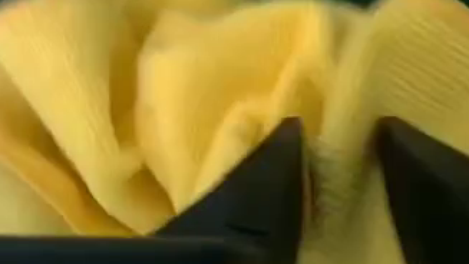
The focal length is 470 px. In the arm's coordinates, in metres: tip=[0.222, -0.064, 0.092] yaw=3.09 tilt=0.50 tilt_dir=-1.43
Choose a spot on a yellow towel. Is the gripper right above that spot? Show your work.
Yellow towel: pixel (263, 89)
Spot straight below the gripper: (339, 145)
Error right in the image ≈ -0.020 m
Error up in the image ≈ 0.014 m
Image right, in the arm's axes = (cos(yaw), sin(yaw)) = (cos(3.09), sin(3.09)) = (-0.999, 0.052)
Image up, in the arm's axes = (-sin(yaw), cos(yaw)) = (-0.052, -0.999)
Move = error right × image right + error up × image up = -0.020 × (-0.999, 0.052) + 0.014 × (-0.052, -0.999) = (0.019, -0.015) m
Target = tip + move = (0.222, -0.064) + (0.019, -0.015) = (0.241, -0.079) m
Distance to move = √(0.019² + (-0.015)²) = 0.024 m
Lined up (within 0.02 m)? 0.024 ≥ 0.02, so no
